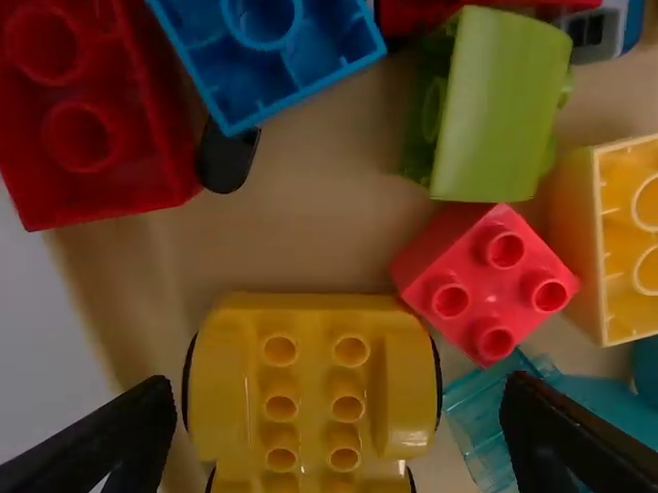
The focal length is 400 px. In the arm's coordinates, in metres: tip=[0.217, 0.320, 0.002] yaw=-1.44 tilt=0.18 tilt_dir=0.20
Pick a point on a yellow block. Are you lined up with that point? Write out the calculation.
Yellow block: at (624, 248)
Where the gripper would land: (339, 395)
Offset right in the picture: about 0.068 m
Offset up in the picture: about 0.033 m
Picture right, in the arm's axes = (cos(yaw), sin(yaw)) = (cos(-1.44), sin(-1.44)) = (0.130, -0.991)
Picture up, in the arm's axes = (-sin(yaw), cos(yaw)) = (0.991, 0.130)
Move = offset right * picture right + offset up * picture up = 0.068 * (0.130, -0.991) + 0.033 * (0.991, 0.130) = (0.042, -0.063) m
Target = tip + move = (0.217, 0.320) + (0.042, -0.063) = (0.259, 0.257) m
Length of the move = sqrt(0.042^2 + (-0.063)^2) = 0.076 m
Lined up (within 0.02 m)? 0.076 >= 0.02, so no
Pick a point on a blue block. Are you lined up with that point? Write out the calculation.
Blue block: at (279, 62)
Where the gripper would land: (339, 395)
Offset right in the picture: about -0.011 m
Offset up in the picture: about 0.072 m
Picture right, in the arm's axes = (cos(yaw), sin(yaw)) = (cos(-1.44), sin(-1.44)) = (0.130, -0.991)
Picture up, in the arm's axes = (-sin(yaw), cos(yaw)) = (0.991, 0.130)
Move = offset right * picture right + offset up * picture up = -0.011 * (0.130, -0.991) + 0.072 * (0.991, 0.130) = (0.070, 0.020) m
Target = tip + move = (0.217, 0.320) + (0.070, 0.020) = (0.287, 0.340) m
Length of the move = sqrt(0.070^2 + 0.020^2) = 0.073 m
Lined up (within 0.02 m)? 0.073 >= 0.02, so no
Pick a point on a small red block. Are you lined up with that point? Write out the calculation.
Small red block: at (483, 282)
Where the gripper would land: (339, 395)
Offset right in the picture: about 0.034 m
Offset up in the picture: about 0.026 m
Picture right, in the arm's axes = (cos(yaw), sin(yaw)) = (cos(-1.44), sin(-1.44)) = (0.130, -0.991)
Picture up, in the arm's axes = (-sin(yaw), cos(yaw)) = (0.991, 0.130)
Move = offset right * picture right + offset up * picture up = 0.034 * (0.130, -0.991) + 0.026 * (0.991, 0.130) = (0.030, -0.030) m
Target = tip + move = (0.217, 0.320) + (0.030, -0.030) = (0.247, 0.290) m
Length of the move = sqrt(0.030^2 + (-0.030)^2) = 0.042 m
Lined up (within 0.02 m)? 0.042 >= 0.02, so no
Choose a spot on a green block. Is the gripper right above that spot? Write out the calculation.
Green block: at (499, 114)
Where the gripper would land: (339, 395)
Offset right in the picture: about 0.030 m
Offset up in the picture: about 0.063 m
Picture right, in the arm's axes = (cos(yaw), sin(yaw)) = (cos(-1.44), sin(-1.44)) = (0.130, -0.991)
Picture up, in the arm's axes = (-sin(yaw), cos(yaw)) = (0.991, 0.130)
Move = offset right * picture right + offset up * picture up = 0.030 * (0.130, -0.991) + 0.063 * (0.991, 0.130) = (0.066, -0.022) m
Target = tip + move = (0.217, 0.320) + (0.066, -0.022) = (0.283, 0.298) m
Length of the move = sqrt(0.066^2 + (-0.022)^2) = 0.070 m
Lined up (within 0.02 m)? 0.070 >= 0.02, so no
